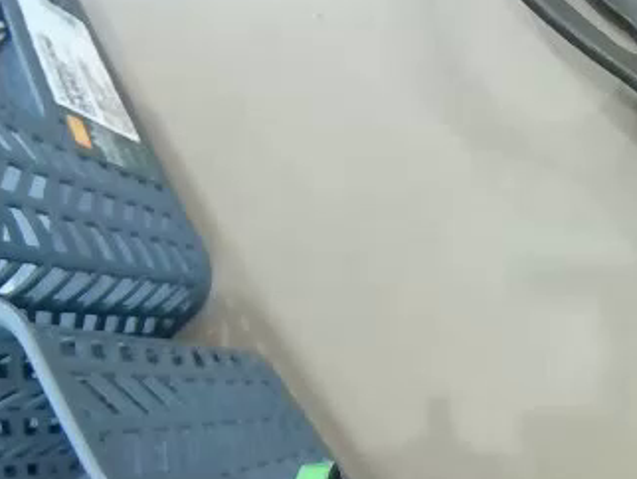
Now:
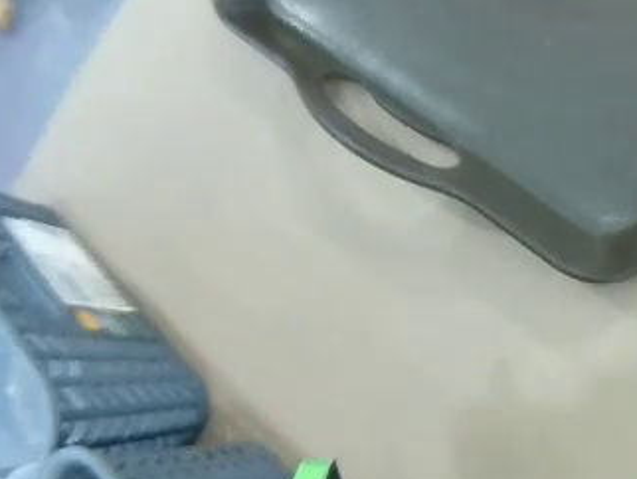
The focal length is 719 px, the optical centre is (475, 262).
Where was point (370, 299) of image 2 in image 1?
[471, 203]
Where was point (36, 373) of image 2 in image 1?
out of view
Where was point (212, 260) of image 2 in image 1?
[264, 100]
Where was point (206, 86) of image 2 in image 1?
out of view
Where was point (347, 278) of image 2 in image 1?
[445, 166]
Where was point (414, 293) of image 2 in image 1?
[535, 211]
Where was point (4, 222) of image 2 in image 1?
out of view
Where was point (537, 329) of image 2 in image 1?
out of view
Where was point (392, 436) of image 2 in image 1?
[452, 393]
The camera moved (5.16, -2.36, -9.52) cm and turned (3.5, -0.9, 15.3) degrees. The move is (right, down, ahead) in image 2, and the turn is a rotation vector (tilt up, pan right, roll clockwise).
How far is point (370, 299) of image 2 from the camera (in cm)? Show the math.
Same point in image 1: (471, 203)
Lens distortion: small
With the camera's turn undone = (471, 203) rotated by (-3.5, 0.9, -15.3) degrees = (473, 248)
Shift in x = 473 − 370 = 103 px
Pixels from centre = 473 − 475 = -2 px
Depth = (focal length × move right − pixels from centre × move ahead) ÷ shift = (719 × 5.16 − (-2) × (-9.52)) ÷ 103 = (3710.04 − 19.04) ÷ 103 = 3691 ÷ 103 = 35.8 cm
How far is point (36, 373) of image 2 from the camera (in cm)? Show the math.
Same point in image 1: out of view, so can't triangulate
Depth ≈ 25.8 cm
